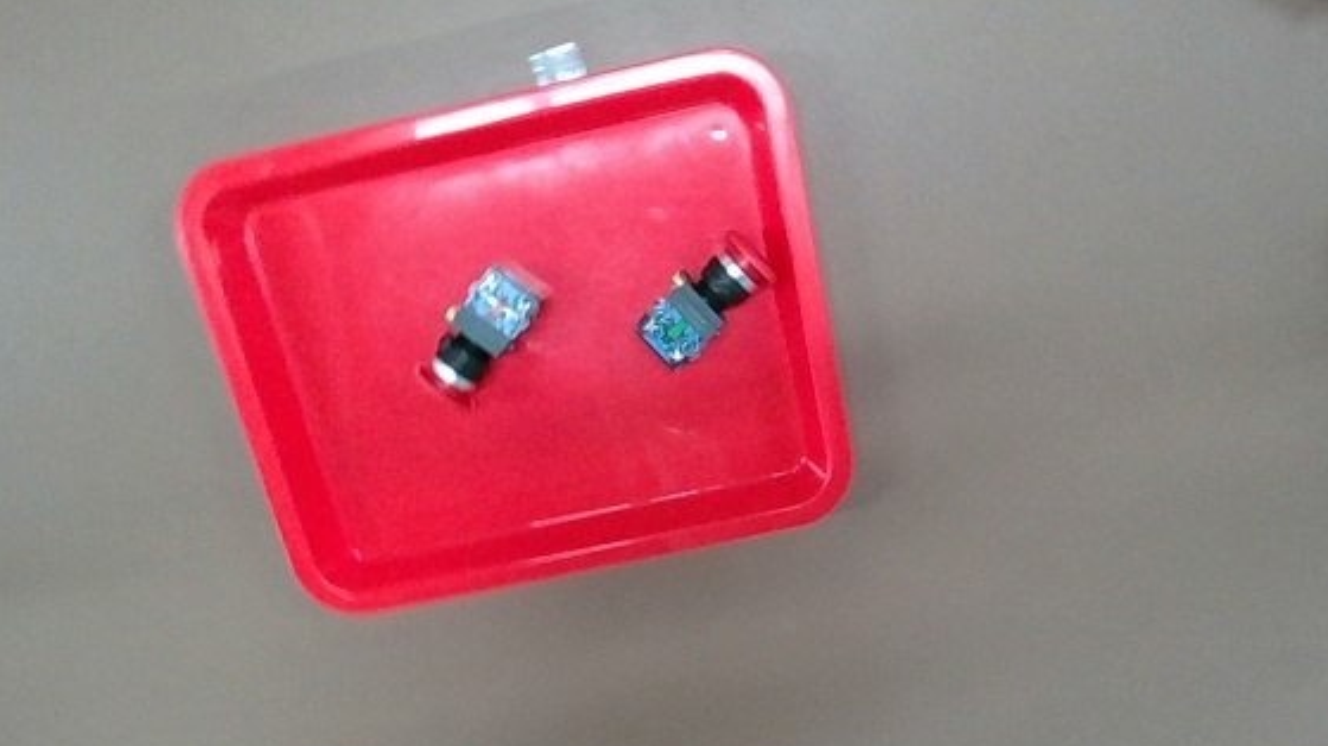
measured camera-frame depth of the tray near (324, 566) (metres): 0.543
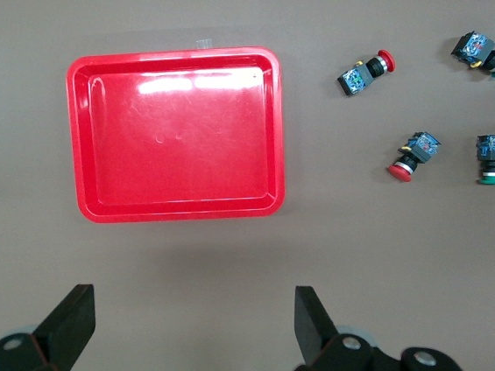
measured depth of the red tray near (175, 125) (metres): 0.552
